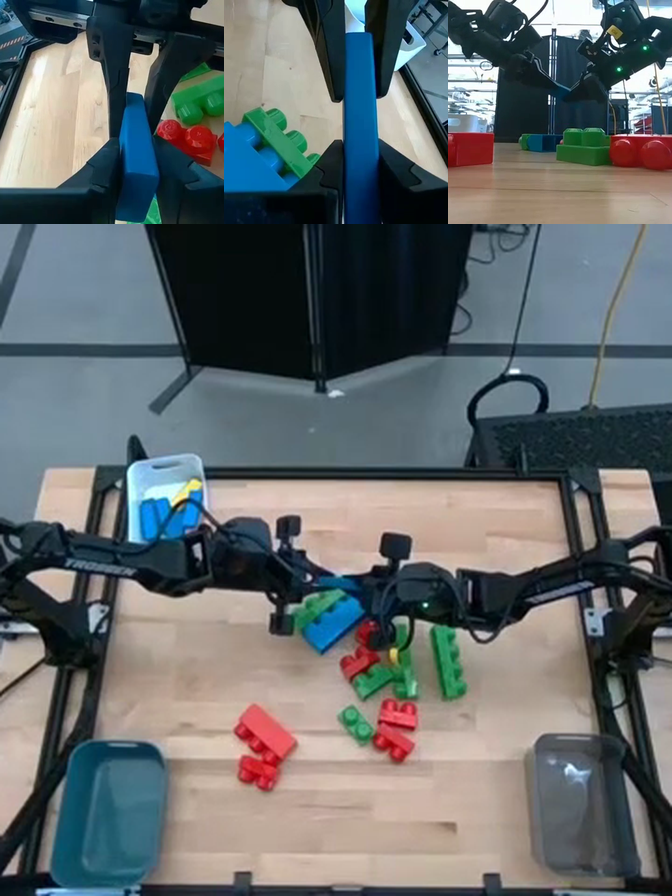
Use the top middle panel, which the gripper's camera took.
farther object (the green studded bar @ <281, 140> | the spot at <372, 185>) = The green studded bar @ <281, 140>
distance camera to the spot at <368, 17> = 126 millimeters
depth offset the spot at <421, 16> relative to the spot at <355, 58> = 3850 millimeters
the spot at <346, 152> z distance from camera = 84 millimeters
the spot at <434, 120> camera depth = 376 millimeters
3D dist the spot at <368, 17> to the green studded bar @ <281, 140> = 126 millimeters
